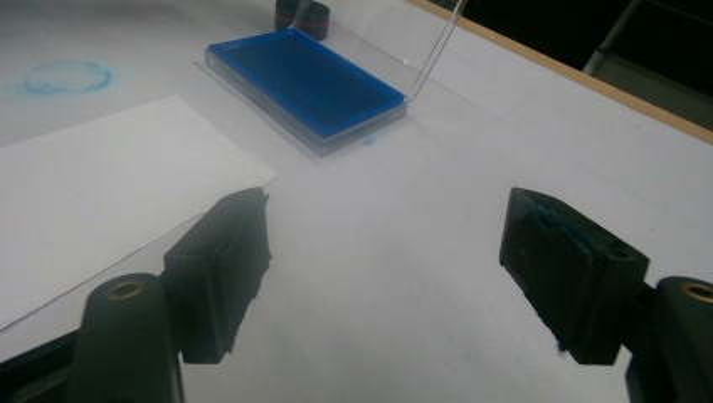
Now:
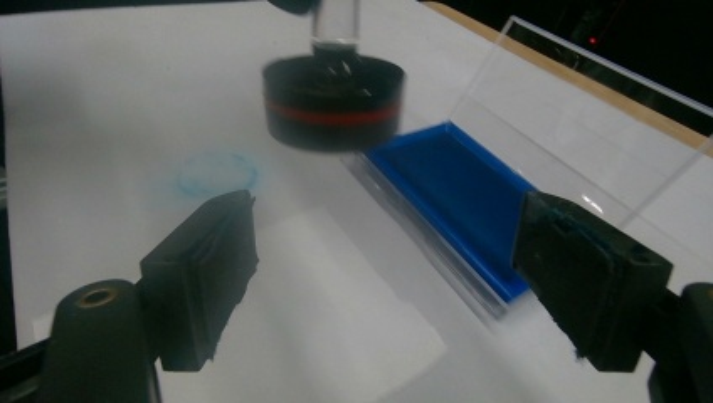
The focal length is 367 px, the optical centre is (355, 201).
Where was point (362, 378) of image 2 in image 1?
[205, 198]
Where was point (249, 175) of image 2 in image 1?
[103, 77]
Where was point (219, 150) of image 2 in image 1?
[70, 59]
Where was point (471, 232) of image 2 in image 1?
[302, 99]
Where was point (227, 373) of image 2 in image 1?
[84, 205]
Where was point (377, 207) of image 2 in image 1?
[227, 94]
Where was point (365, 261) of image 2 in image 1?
[213, 129]
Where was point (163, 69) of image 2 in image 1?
out of view
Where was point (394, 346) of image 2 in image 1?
[234, 178]
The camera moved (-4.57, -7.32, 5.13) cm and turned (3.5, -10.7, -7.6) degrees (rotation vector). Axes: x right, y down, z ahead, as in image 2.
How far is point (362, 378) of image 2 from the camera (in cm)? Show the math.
Match in image 1: (205, 198)
Lens distortion: small
Without the rotation = (205, 198) rotated by (-3.5, 10.7, 7.6) degrees = (280, 206)
Disparity in y = 206 - 378 = -172 px
Pixels from centre = 206 - 201 = 5 px
Depth = (focal length · move down - pixels from centre · move ahead) / disparity = (367 · (-7.32) - 5 · 5.13) / (-172) = (-2686.44 - 25.65) / (-172) = -2712.09 / (-172) = 15.8 cm
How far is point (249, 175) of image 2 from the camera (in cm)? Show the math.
Match in image 1: (103, 77)
Lens distortion: small
Without the rotation = (103, 77) rotated by (-3.5, 10.7, 7.6) degrees = (211, 88)
Disparity in y = 88 - 175 = -87 px
Pixels from centre = 88 - 201 = -113 px
Depth = (focal length · move down - pixels from centre · move ahead) / disparity = (367 · (-7.32) - (-113) · 5.13) / (-87) = (-2686.44 - (-579.69)) / (-87) = -2106.75 / (-87) = 24.2 cm
